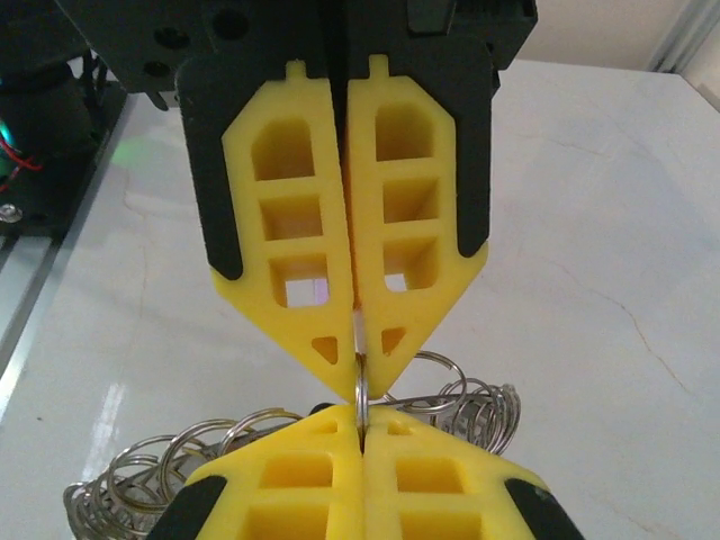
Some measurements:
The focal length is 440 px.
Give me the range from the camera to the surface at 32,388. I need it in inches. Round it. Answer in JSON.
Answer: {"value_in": 10}
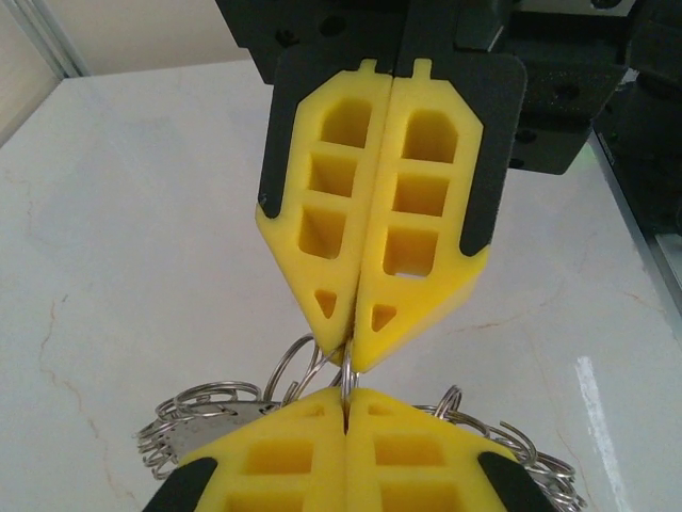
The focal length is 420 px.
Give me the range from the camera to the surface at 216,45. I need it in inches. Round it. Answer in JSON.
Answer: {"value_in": 26}
